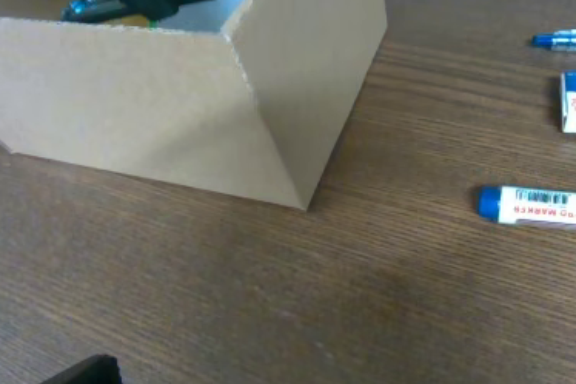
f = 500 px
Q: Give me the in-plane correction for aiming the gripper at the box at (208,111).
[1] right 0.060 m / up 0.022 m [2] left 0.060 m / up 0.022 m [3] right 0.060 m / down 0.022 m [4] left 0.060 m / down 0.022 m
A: 2
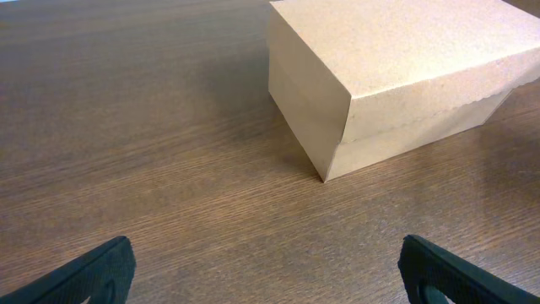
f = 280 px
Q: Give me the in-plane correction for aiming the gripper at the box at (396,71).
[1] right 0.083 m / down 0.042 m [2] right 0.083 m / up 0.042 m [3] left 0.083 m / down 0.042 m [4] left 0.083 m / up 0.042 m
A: 2
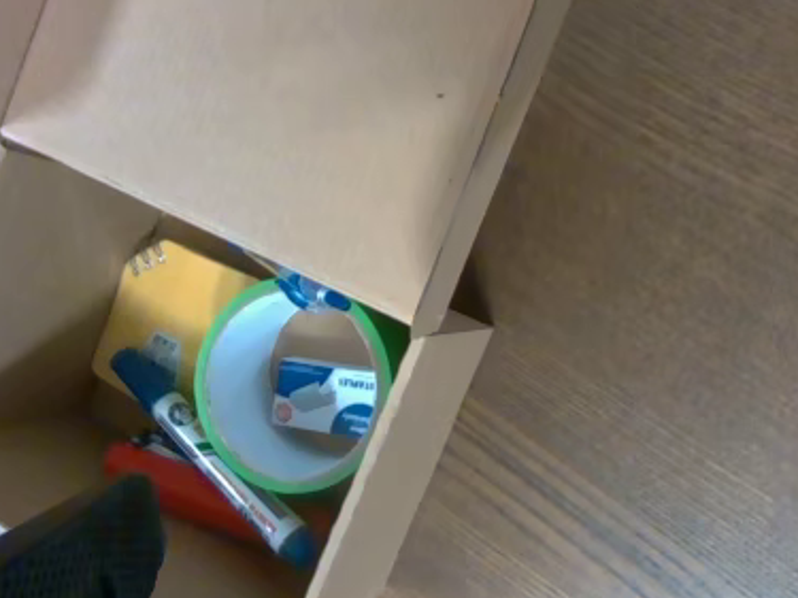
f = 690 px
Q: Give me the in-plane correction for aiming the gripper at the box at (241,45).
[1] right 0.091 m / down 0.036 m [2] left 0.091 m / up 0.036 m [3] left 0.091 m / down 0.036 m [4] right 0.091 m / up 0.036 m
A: 2
